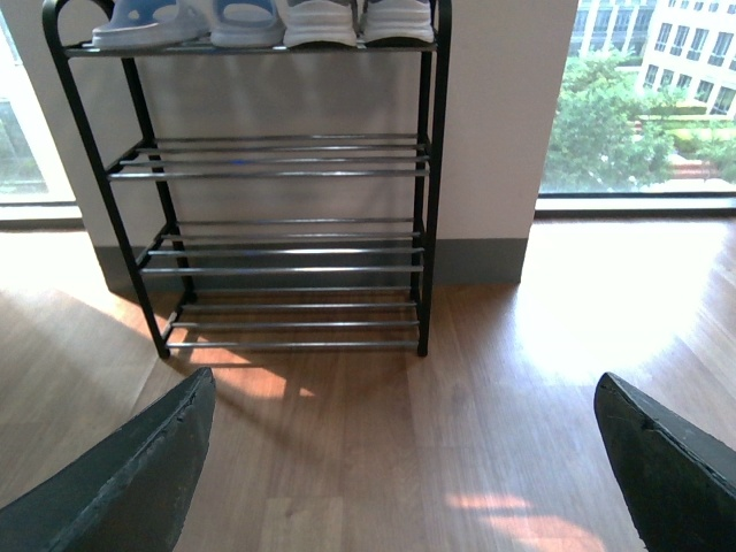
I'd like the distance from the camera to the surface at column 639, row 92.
It's roughly 119.7 centimeters from the lens.

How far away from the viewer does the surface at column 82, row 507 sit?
6.1 centimeters or so.

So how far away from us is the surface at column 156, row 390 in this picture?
77.5 centimeters from the camera.

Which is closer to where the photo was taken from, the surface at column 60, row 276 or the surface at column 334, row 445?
The surface at column 334, row 445 is closer to the camera.

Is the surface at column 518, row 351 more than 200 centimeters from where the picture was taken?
No.

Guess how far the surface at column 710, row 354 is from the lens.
84.3 centimeters from the camera.

